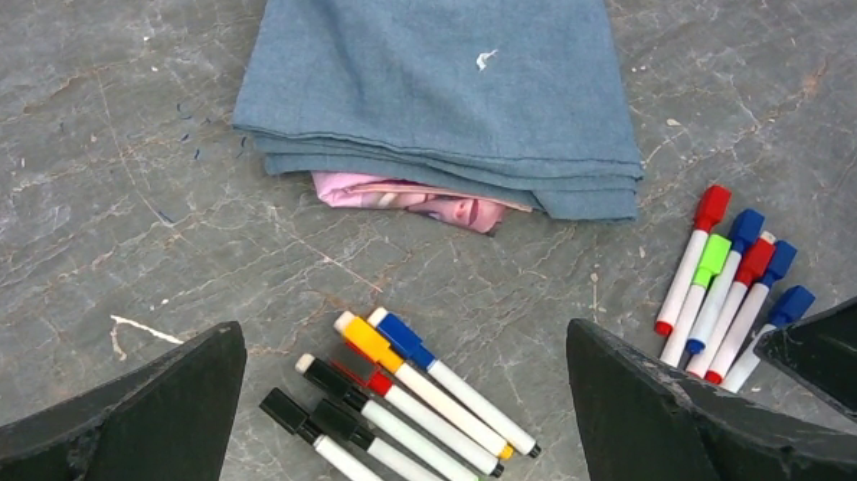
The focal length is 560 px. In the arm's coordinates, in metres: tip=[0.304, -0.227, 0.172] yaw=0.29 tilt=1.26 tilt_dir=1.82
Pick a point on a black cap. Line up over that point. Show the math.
Black cap: pixel (337, 421)
Going straight down, the gripper lands at: (373, 406)
Offset right in the image ≈ -0.017 m
Offset up in the image ≈ -0.007 m
Image right, in the arm's axes = (cos(yaw), sin(yaw)) = (cos(0.29), sin(0.29)) = (0.958, 0.286)
Image up, in the arm's axes = (-sin(yaw), cos(yaw)) = (-0.286, 0.958)
Move = offset right × image right + offset up × image up = -0.017 × (0.958, 0.286) + (-0.007) × (-0.286, 0.958) = (-0.014, -0.012) m
New position = tip + move = (0.304, -0.227) + (-0.014, -0.012) = (0.290, -0.239) m
Length of the move = √((-0.014)² + (-0.012)²) = 0.018 m
Lined up to begin with (within 0.02 m)? 0.018 < 0.02, so yes
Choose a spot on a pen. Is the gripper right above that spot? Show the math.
Pen: pixel (277, 405)
Going straight down, the gripper lands at: (373, 406)
Offset right in the image ≈ -0.047 m
Offset up in the image ≈ 0.000 m
Image right, in the arm's axes = (cos(yaw), sin(yaw)) = (cos(0.29), sin(0.29)) = (0.958, 0.286)
Image up, in the arm's axes = (-sin(yaw), cos(yaw)) = (-0.286, 0.958)
Move = offset right × image right + offset up × image up = -0.047 × (0.958, 0.286) + 0.000 × (-0.286, 0.958) = (-0.045, -0.013) m
New position = tip + move = (0.304, -0.227) + (-0.045, -0.013) = (0.259, -0.240) m
Length of the move = √((-0.045)² + (-0.013)²) = 0.047 m
Lined up (within 0.02 m)? 0.047 ≥ 0.02, so no
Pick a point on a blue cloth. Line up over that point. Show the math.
Blue cloth: pixel (366, 82)
Going straight down, the gripper lands at: (373, 406)
Offset right in the image ≈ -0.008 m
Offset up in the image ≈ 0.169 m
Image right, in the arm's axes = (cos(yaw), sin(yaw)) = (cos(0.29), sin(0.29)) = (0.958, 0.286)
Image up, in the arm's axes = (-sin(yaw), cos(yaw)) = (-0.286, 0.958)
Move = offset right × image right + offset up × image up = -0.008 × (0.958, 0.286) + 0.169 × (-0.286, 0.958) = (-0.056, 0.160) m
New position = tip + move = (0.304, -0.227) + (-0.056, 0.160) = (0.248, -0.067) m
Length of the move = √((-0.056)² + 0.160²) = 0.170 m
Lined up to begin with (within 0.02 m)? 0.170 ≥ 0.02, so no
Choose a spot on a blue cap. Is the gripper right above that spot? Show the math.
Blue cap: pixel (795, 301)
Going straight down, the gripper lands at: (373, 406)
Offset right in the image ≈ 0.247 m
Offset up in the image ≈ 0.060 m
Image right, in the arm's axes = (cos(yaw), sin(yaw)) = (cos(0.29), sin(0.29)) = (0.958, 0.286)
Image up, in the arm's axes = (-sin(yaw), cos(yaw)) = (-0.286, 0.958)
Move = offset right × image right + offset up × image up = 0.247 × (0.958, 0.286) + 0.060 × (-0.286, 0.958) = (0.219, 0.128) m
New position = tip + move = (0.304, -0.227) + (0.219, 0.128) = (0.523, -0.099) m
Length of the move = √(0.219² + 0.128²) = 0.254 m
Lined up (within 0.02 m)? 0.254 ≥ 0.02, so no
